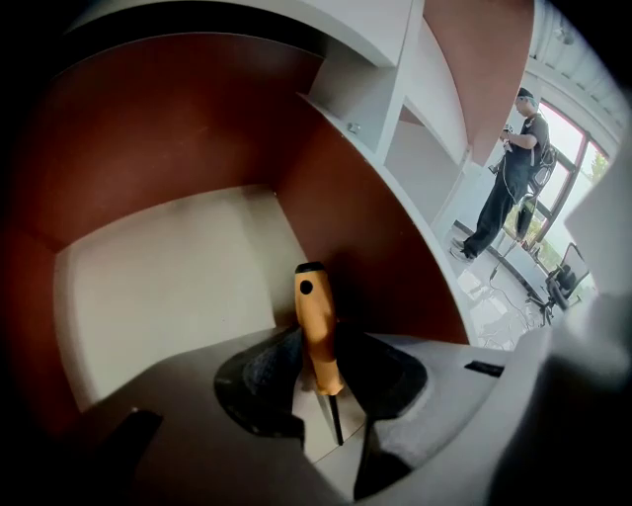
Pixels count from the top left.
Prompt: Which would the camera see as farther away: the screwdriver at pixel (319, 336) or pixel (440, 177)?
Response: pixel (440, 177)

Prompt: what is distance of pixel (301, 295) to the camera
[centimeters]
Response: roughly 9.5 centimeters

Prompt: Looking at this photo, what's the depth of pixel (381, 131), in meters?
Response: roughly 0.066 meters

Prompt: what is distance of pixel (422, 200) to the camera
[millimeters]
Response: roughly 470 millimeters

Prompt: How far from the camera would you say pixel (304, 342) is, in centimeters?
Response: roughly 9.6 centimeters

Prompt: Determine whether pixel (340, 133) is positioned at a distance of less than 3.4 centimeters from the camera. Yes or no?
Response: no

